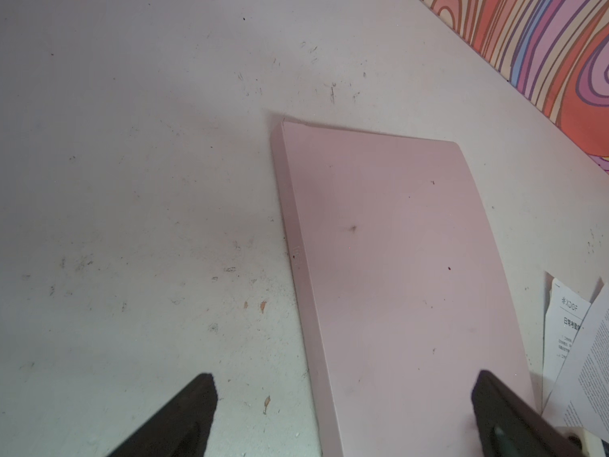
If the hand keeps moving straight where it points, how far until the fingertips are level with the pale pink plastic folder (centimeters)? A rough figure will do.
11 cm
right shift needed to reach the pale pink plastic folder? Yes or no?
Yes
